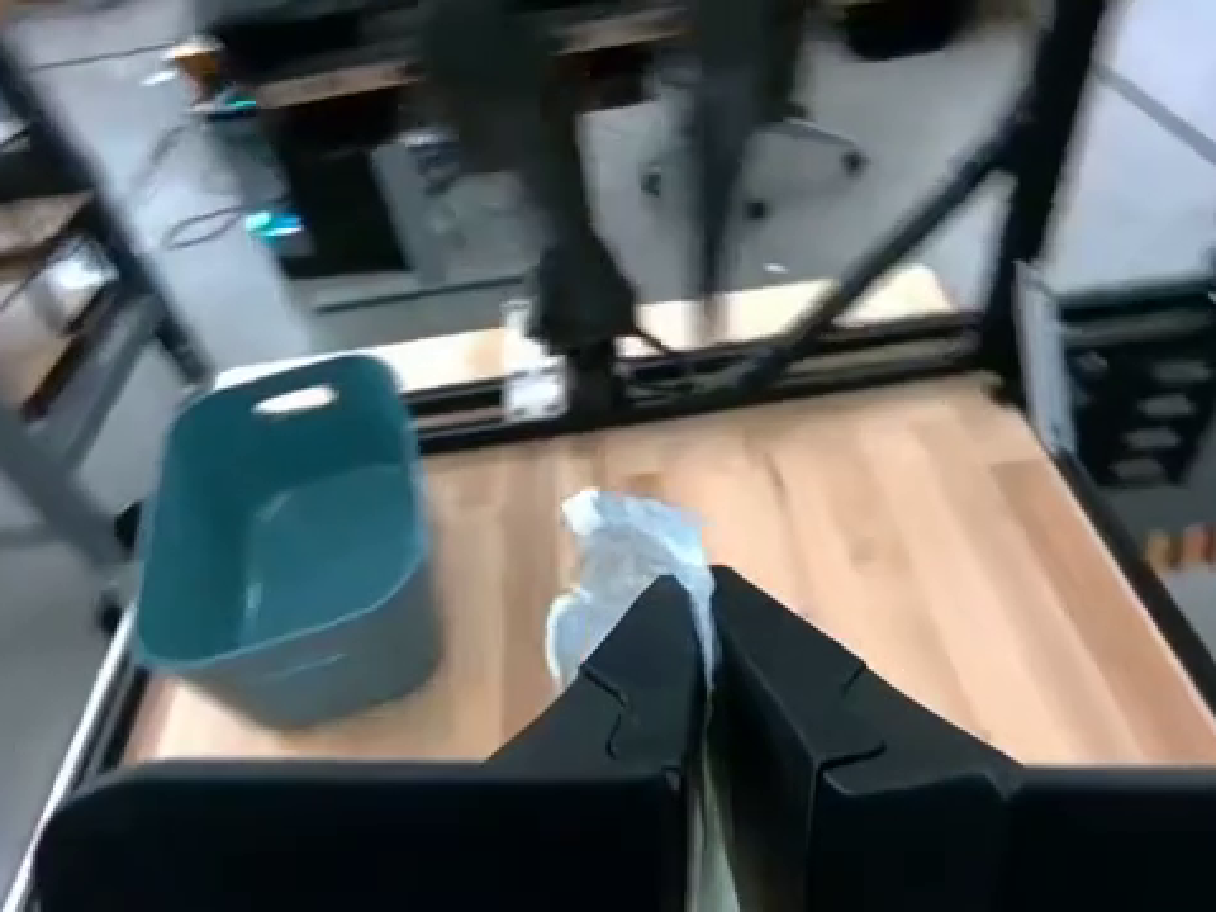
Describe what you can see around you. My black gripper is holding something thin, whitish and crumpled above a light wooden work surface. An open container stands on the left side of the surface, and dark frame bars run along its edges. Behind it is a blurry room with a grey floor, cables and other equipment.
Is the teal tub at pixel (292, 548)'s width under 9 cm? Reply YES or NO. NO.
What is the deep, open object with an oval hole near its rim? It is a teal plastic tub with a handle hole.
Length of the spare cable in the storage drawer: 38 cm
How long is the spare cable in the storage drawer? The spare cable is 38 cm long.
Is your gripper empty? No, a whitish, crumpled item is held between its fingers.
